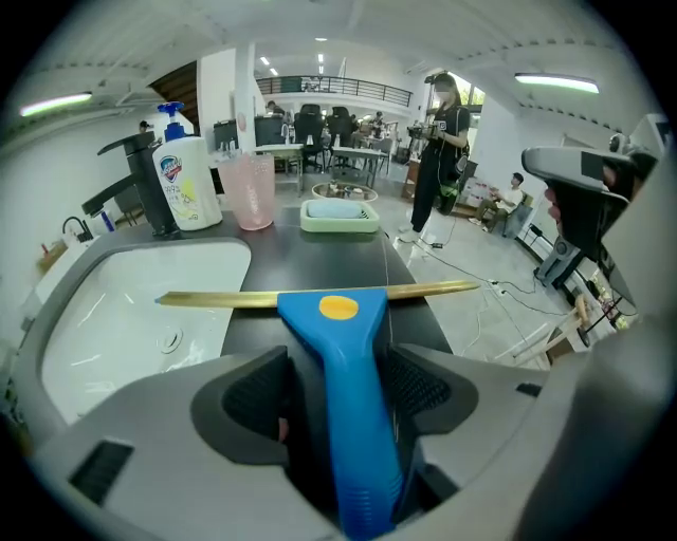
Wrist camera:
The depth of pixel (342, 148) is 2.3 m.
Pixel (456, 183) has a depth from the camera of 1.3 m.
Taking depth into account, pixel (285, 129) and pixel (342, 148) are 1.0 m apart.
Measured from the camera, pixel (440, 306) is 1.2 m away.
